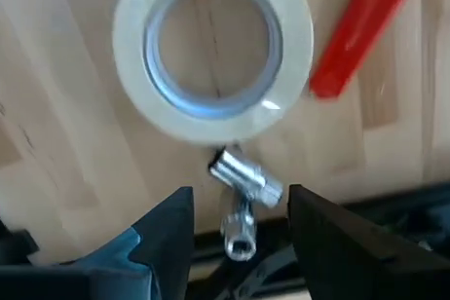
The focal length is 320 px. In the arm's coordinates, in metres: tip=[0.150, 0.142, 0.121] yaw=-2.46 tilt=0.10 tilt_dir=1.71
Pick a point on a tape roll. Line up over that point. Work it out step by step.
Tape roll: pixel (212, 52)
Spot straight below the gripper: (239, 109)
Gap right in the picture ≈ -0.019 m
Gap up in the picture ≈ 0.029 m
Picture right, in the arm's axes = (cos(yaw), sin(yaw)) = (cos(-2.46), sin(-2.46)) = (-0.777, -0.630)
Picture up, in the arm's axes = (-sin(yaw), cos(yaw)) = (0.630, -0.777)
Move = gap right · picture right + gap up · picture up = -0.019 · (-0.777, -0.630) + 0.029 · (0.630, -0.777) = (0.033, -0.011) m
Goal = tip + move = (0.150, 0.142) + (0.033, -0.011) = (0.183, 0.131) m
Length of the move = √(0.033² + (-0.011)²) = 0.035 m
Already lined up (within 0.02 m)? 0.035 ≥ 0.02, so no
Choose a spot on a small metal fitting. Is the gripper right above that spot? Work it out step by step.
Small metal fitting: pixel (243, 183)
Spot straight below the gripper: (239, 109)
Gap right in the picture ≈ 0.005 m
Gap up in the picture ≈ -0.064 m
Picture right, in the arm's axes = (cos(yaw), sin(yaw)) = (cos(-2.46), sin(-2.46)) = (-0.777, -0.630)
Picture up, in the arm's axes = (-sin(yaw), cos(yaw)) = (0.630, -0.777)
Move = gap right · picture right + gap up · picture up = 0.005 · (-0.777, -0.630) + (-0.064) · (0.630, -0.777) = (-0.044, 0.047) m
Goal = tip + move = (0.150, 0.142) + (-0.044, 0.047) = (0.106, 0.189) m
Length of the move = √((-0.044)² + 0.047²) = 0.064 m
Lined up (within 0.02 m)? 0.064 ≥ 0.02, so no
